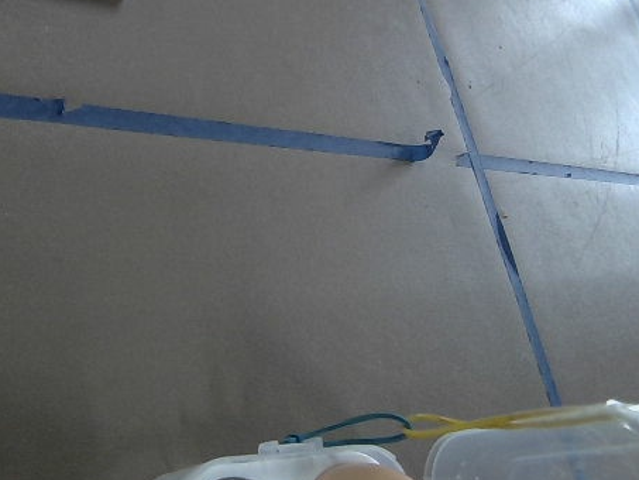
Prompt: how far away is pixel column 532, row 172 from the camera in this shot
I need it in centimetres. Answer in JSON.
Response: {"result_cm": 46.5}

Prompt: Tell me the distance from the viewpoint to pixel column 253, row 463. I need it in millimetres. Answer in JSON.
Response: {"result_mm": 216}

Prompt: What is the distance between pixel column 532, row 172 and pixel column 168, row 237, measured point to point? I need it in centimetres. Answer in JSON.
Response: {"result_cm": 29.5}

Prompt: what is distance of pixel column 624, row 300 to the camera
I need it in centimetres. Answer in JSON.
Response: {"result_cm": 48.3}

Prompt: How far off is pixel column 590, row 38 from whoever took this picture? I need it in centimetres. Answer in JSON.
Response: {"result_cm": 62.6}

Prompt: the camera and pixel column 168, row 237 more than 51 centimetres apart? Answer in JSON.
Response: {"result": false}

